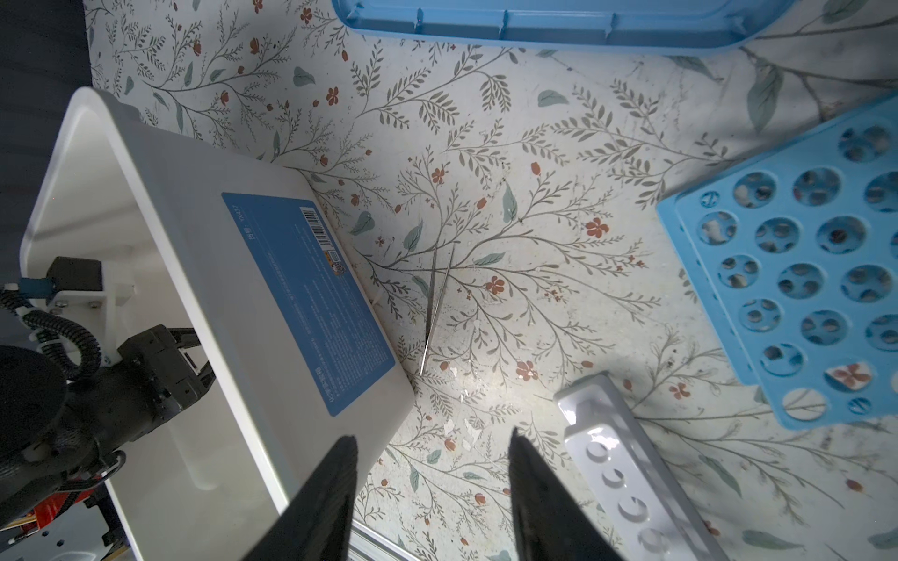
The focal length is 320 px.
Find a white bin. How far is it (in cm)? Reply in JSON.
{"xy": [182, 232], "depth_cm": 18.5}
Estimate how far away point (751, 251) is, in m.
0.161
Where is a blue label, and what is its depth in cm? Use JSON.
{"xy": [285, 230], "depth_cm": 26.7}
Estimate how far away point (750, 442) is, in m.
0.218
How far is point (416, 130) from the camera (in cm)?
29.0
